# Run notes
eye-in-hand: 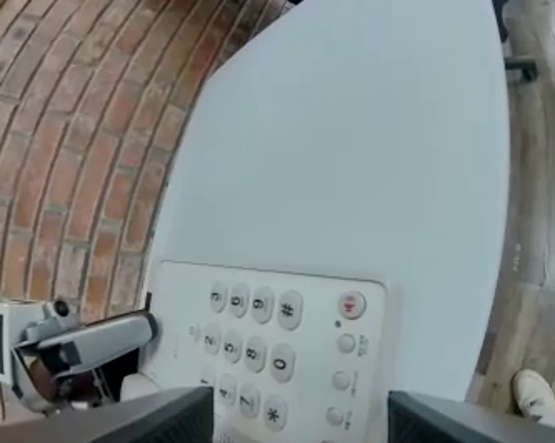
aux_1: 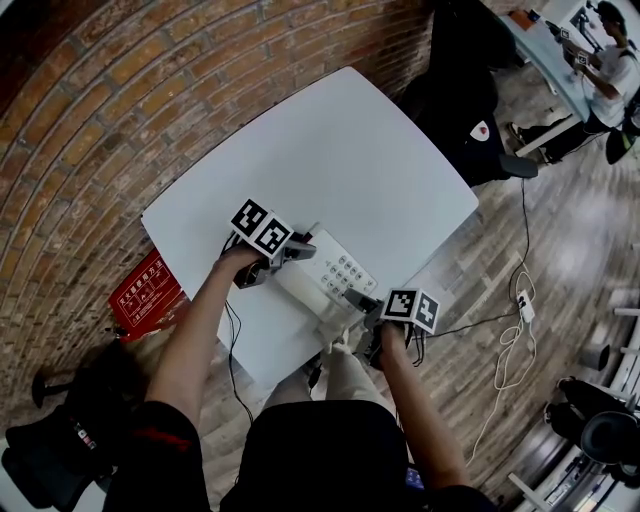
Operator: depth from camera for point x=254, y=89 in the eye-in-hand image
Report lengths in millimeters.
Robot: 364 millimetres, roughly.
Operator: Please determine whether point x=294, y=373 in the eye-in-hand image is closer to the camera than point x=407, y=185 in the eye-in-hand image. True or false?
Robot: true
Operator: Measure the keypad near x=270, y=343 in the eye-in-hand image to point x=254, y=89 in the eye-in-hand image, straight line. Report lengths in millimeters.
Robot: Best guess: 356 millimetres.
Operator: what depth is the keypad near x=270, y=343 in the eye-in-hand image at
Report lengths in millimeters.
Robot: Somewhere near 126 millimetres.
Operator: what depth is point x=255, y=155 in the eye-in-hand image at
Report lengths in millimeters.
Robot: Somewhere near 292 millimetres.
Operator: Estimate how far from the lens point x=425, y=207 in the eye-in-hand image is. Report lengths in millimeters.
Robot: 128 millimetres.
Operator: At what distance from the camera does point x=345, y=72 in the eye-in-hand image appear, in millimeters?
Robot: Estimated at 221 millimetres.
